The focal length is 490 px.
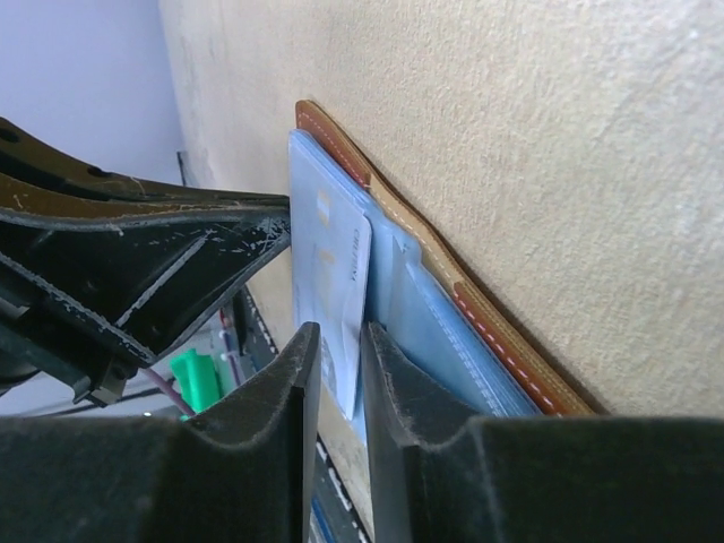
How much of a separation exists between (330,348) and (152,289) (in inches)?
2.95

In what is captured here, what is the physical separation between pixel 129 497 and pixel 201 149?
49.9 cm

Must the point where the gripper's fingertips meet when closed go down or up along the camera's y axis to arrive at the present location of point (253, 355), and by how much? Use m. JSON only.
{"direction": "down", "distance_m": 0.054}

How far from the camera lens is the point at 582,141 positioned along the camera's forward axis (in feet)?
0.229

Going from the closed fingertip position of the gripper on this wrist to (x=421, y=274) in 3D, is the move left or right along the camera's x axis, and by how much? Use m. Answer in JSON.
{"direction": "right", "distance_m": 0.020}

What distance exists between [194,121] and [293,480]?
1.572ft

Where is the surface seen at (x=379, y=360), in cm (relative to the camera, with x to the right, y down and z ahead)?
(0.4, 1.9, 10.7)

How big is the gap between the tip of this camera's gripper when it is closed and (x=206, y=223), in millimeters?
69

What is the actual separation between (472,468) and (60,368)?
0.183 metres

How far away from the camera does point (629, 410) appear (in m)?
0.072

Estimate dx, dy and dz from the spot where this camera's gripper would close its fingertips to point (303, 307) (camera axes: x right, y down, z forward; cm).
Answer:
(-1.6, -0.4, 4.1)

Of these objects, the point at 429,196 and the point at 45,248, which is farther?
the point at 45,248

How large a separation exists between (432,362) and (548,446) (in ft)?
0.257

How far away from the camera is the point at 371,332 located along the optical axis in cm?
12.9

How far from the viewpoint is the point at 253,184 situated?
0.936 feet

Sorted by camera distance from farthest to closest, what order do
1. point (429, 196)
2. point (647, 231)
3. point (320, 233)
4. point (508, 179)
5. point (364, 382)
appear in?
point (320, 233) → point (364, 382) → point (429, 196) → point (508, 179) → point (647, 231)

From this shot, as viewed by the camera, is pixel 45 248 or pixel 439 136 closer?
pixel 439 136

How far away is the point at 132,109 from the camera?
651 mm

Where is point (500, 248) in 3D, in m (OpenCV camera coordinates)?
(0.025, -0.004, 0.091)

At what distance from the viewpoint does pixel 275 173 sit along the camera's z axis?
0.233m

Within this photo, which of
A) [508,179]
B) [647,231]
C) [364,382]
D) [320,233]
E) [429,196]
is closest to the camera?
[647,231]

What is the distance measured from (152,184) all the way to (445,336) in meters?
0.139

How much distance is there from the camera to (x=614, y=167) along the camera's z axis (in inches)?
2.59

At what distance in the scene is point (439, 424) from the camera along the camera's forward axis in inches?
2.89

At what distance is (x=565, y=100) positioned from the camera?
7.1cm

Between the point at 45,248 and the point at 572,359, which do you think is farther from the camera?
the point at 45,248

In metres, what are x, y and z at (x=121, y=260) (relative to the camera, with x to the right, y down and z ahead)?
(-0.089, -0.004, 0.178)
